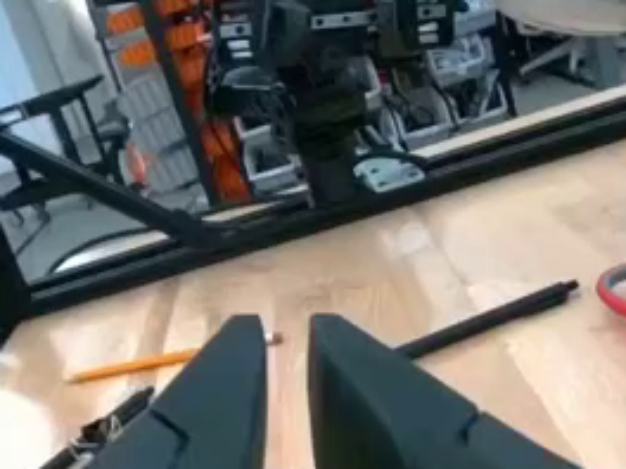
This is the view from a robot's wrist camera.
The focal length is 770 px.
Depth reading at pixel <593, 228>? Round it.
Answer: 0.60 meters.
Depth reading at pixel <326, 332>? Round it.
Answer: 0.10 meters.
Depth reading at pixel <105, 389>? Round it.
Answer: 0.58 meters.
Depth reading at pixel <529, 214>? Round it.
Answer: 0.66 meters.
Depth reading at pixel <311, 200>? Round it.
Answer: 0.78 meters.
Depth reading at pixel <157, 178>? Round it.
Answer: 2.96 meters.
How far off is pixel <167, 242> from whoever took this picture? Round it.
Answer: 0.80 meters.
